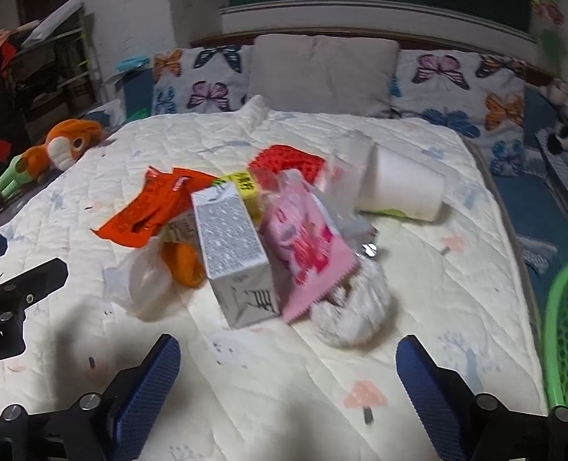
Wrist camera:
Between point <235, 223> and point <190, 70>, the one more in the foreground is point <235, 223>.
From the look of it, point <148, 20> is 129.2cm from the camera.
The picture puts point <450, 313> at a depth of 21.6cm.
Comparing how far point <70, 36> and point <352, 66> are from the camera, the farther is point <70, 36>.
